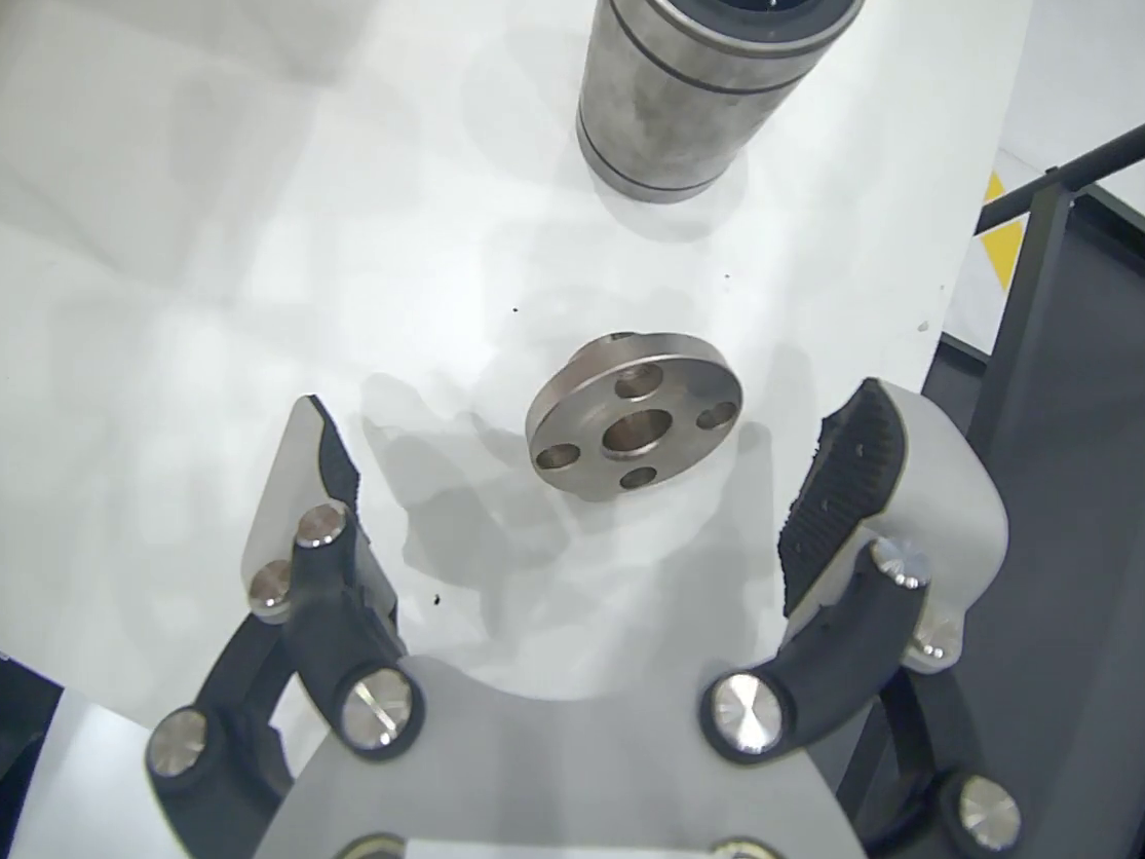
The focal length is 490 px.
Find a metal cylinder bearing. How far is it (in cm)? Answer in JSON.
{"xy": [717, 21], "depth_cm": 8.5}
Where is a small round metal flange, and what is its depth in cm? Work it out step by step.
Location: (628, 433)
Edge pixels: (528, 443), (734, 375)
Size in pixels = sqrt((734 - 528)**2 + (443 - 375)**2) = 217 px
True size ~ 4.9 cm
Depth = focal length * true size / size in pixels = 490 * 4.9 / 217 = 11.1 cm
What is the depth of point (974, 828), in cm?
5.4
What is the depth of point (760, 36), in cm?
8.6
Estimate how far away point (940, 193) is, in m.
0.165
